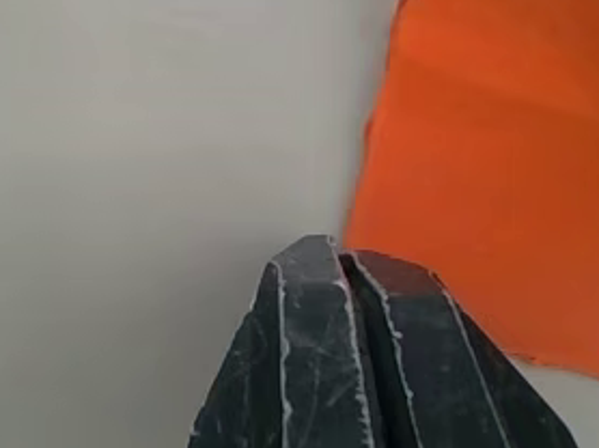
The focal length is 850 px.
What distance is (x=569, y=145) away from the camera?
0.115 meters

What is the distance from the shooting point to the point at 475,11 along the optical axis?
127 mm

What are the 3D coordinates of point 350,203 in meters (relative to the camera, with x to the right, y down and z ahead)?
(0.007, -0.003, 0.113)

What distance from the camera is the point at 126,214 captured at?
0.111 m

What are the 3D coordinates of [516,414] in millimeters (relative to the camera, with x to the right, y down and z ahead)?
(17, 15, 68)

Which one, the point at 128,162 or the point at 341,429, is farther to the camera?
the point at 128,162

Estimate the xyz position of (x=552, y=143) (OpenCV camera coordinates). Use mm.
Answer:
(34, -11, 115)

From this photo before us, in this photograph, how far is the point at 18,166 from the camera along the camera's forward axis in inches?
4.37

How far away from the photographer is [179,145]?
11.6 centimetres

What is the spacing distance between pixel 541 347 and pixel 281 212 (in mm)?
37

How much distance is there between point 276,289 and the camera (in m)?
0.077

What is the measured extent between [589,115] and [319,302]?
0.061m

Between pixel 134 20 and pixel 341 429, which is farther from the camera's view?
pixel 134 20

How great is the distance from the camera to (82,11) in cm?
12.2

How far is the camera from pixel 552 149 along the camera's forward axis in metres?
0.115

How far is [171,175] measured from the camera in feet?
0.374

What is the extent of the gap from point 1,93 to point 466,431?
8.1 cm

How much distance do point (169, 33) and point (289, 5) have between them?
0.019m

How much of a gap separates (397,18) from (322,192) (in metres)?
0.031
